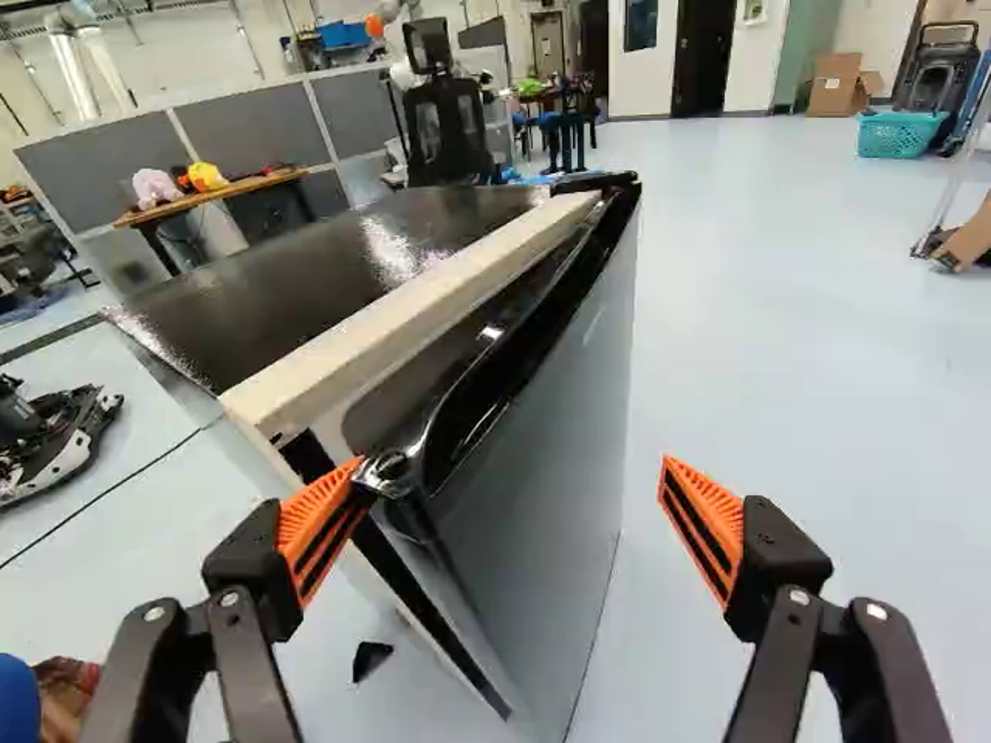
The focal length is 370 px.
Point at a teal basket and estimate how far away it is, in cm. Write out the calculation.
Position in the image: (900, 136)
Edge pixels: (903, 110), (903, 158)
Size in pixels = 158 − 110 = 48 px
True size ≈ 35.1 cm
Depth = focal length × true size ÷ size in pixels = 370 × 35.1 ÷ 48 = 270.6 cm
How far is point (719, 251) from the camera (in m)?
2.074
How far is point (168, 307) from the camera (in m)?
0.342
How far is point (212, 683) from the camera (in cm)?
77.3
